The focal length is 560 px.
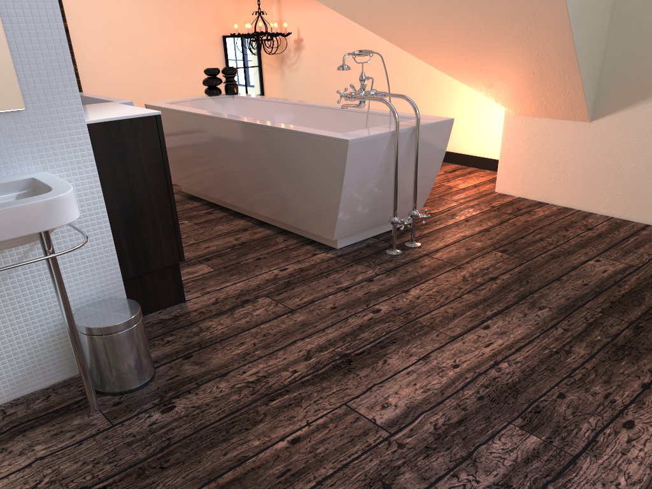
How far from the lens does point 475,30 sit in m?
3.35

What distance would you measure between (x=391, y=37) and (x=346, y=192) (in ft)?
5.42

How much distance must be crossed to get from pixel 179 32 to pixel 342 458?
4967mm

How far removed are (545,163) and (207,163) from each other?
2222 mm

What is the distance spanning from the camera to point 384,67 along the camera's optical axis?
3.02 m

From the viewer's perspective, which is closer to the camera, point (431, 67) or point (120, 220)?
point (120, 220)

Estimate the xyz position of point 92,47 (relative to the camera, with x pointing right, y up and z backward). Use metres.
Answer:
(-2.06, 1.94, -4.97)

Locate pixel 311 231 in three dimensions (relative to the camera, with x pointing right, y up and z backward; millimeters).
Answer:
(-79, 196, -3106)

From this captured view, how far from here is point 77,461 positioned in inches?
65.6

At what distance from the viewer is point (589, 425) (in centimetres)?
175

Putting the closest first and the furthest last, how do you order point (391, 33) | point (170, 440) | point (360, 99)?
point (170, 440)
point (360, 99)
point (391, 33)

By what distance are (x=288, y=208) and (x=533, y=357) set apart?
1.60 meters

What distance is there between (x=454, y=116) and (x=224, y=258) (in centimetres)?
268

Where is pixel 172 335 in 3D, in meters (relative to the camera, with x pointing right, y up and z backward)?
(-0.63, -0.28, -2.31)

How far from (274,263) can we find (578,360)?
154 cm

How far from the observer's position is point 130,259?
7.61 feet

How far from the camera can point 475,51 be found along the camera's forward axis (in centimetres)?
350

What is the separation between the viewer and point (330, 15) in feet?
18.0

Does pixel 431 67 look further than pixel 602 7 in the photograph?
Yes

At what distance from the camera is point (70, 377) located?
2058mm

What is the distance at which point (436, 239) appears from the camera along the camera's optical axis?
3234mm

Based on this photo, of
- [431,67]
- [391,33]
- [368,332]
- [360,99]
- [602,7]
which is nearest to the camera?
[368,332]

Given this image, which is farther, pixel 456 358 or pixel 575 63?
pixel 575 63
